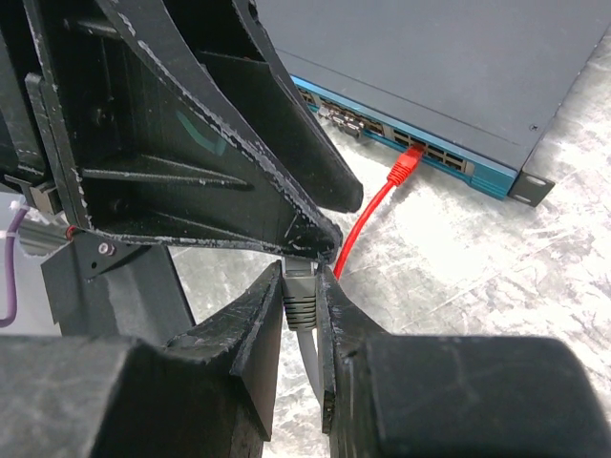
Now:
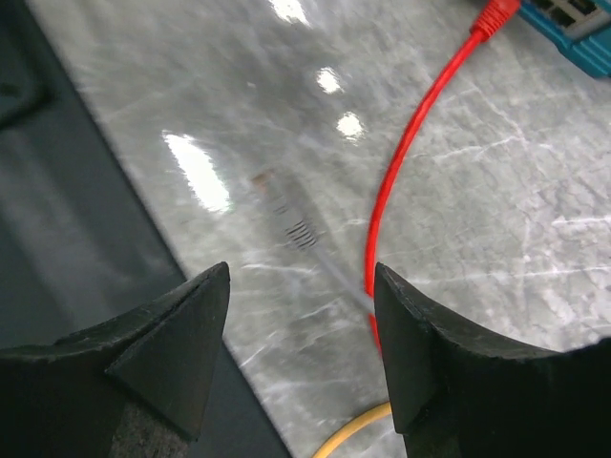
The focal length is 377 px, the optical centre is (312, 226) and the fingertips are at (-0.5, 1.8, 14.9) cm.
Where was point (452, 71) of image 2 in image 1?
[373, 207]
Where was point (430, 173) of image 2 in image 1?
[377, 280]
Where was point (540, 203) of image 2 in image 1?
[473, 300]
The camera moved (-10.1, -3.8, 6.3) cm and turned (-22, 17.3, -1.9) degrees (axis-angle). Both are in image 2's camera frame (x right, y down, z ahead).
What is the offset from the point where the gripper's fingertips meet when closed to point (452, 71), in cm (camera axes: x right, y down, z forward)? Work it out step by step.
Same point in image 1: (373, 207)
Lens distortion: small
With the camera's turn undone = (373, 207) rotated by (22, -17.3, 1.9) degrees = (260, 51)
Disparity in x = 260 - 452 = -192 px
Pixels from centre = 260 - 312 = -52 px
Depth = (focal length * move right - pixels from centre * move ahead) / disparity = (377 * (-10.1) - (-52) * 6.3) / (-192) = (-3807.7 - (-327.6)) / (-192) = -3480.1 / (-192) = 18.1 cm
Right of the camera ≈ 6.8 cm
Down from the camera ≈ -7.6 cm
Offset = (right, down, depth) - fingertips = (6.8, -7.6, 18.1) - (-0.5, 1.8, 14.9) = (7.3, -9.4, 3.2) cm
Would the fingertips close on that exact spot? no
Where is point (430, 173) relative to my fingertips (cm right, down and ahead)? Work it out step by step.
Same point in image 1: (377, 280)
Lens distortion: small
With the camera's turn undone = (377, 280) rotated by (22, -17.3, 1.9) degrees = (262, 132)
Disparity in x = 262 - 430 = -168 px
Pixels from centre = 262 - 312 = -50 px
Depth = (focal length * move right - pixels from centre * move ahead) / disparity = (377 * (-10.1) - (-50) * 6.3) / (-168) = (-3807.7 - (-315)) / (-168) = -3492.7 / (-168) = 20.8 cm
Right of the camera = (x - centre x) * depth / focal length = (430 - 312) * 20.8 / 377 = 6.5 cm
Down from the camera = (y - centre y) * depth / focal length = (173 - 226) * 20.8 / 377 = -2.9 cm
Offset = (right, down, depth) - fingertips = (6.5, -2.9, 20.8) - (-0.5, 1.8, 14.9) = (7.0, -4.7, 5.9) cm
Would the fingertips close on that exact spot? no
